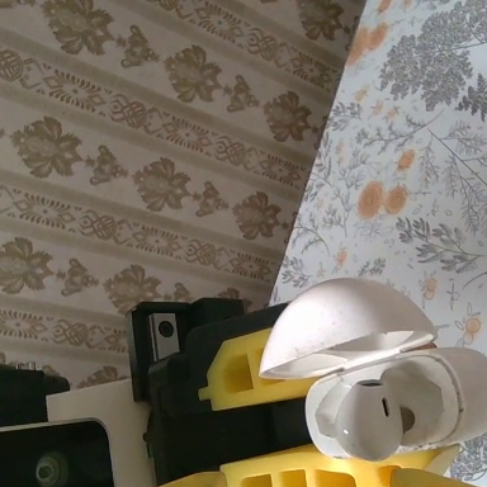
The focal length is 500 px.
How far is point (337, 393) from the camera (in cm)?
12.0
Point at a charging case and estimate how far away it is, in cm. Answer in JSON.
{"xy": [351, 330], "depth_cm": 9.7}
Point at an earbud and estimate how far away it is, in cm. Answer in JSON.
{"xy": [368, 417], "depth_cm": 9.9}
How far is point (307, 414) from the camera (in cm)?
12.8
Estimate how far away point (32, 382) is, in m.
0.134
